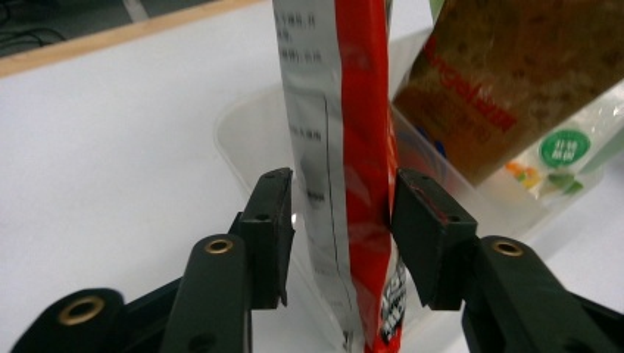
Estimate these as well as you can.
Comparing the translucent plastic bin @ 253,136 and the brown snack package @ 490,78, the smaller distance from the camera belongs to the brown snack package.
